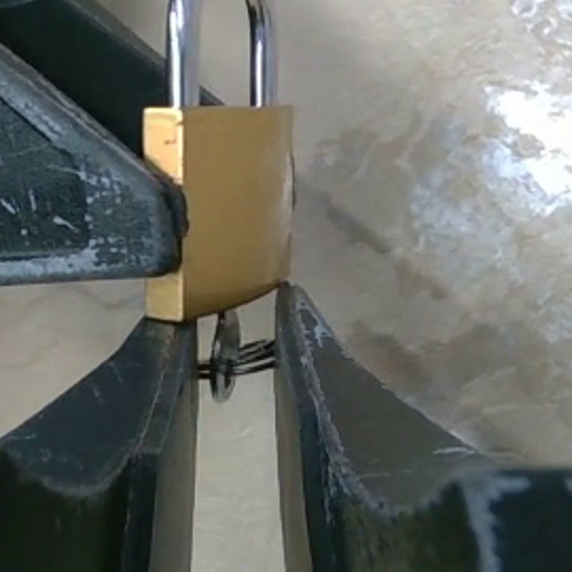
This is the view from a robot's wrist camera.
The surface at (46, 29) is 0.082 m above the floor.
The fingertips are 0.056 m off the floor.
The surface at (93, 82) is 0.075 m above the floor.
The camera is 0.168 m above the floor.
